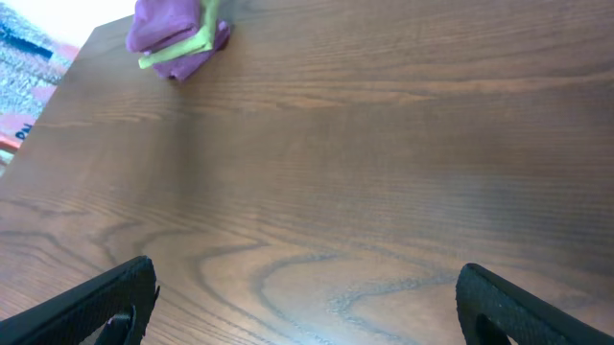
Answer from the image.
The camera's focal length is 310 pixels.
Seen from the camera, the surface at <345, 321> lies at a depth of 0.28 m.
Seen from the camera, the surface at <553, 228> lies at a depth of 0.24 m.
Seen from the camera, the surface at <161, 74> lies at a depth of 0.56 m.
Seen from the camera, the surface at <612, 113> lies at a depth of 0.26 m.
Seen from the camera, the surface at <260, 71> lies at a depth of 0.48 m.
